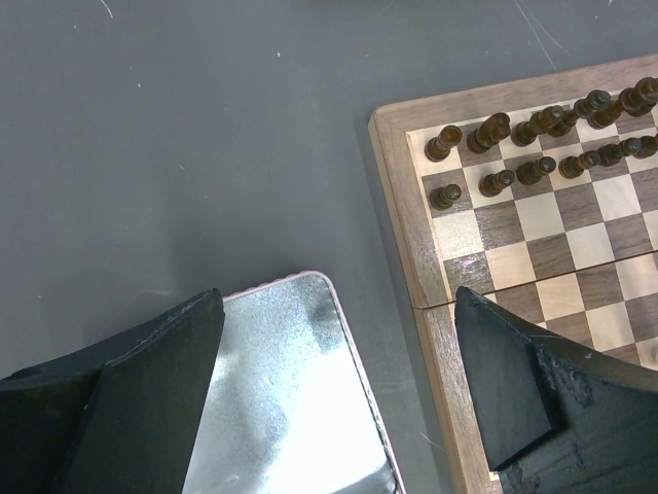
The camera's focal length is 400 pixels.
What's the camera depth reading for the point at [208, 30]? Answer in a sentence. The point at [208, 30] has a depth from the camera of 29.9 cm.
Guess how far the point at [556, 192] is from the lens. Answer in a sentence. The picture puts the point at [556, 192] at a depth of 28.3 cm.
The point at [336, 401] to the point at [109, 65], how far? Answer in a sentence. The point at [336, 401] and the point at [109, 65] are 29.4 cm apart.
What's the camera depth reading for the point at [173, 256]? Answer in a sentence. From the viewpoint of this photo, the point at [173, 256] is 28.3 cm away.
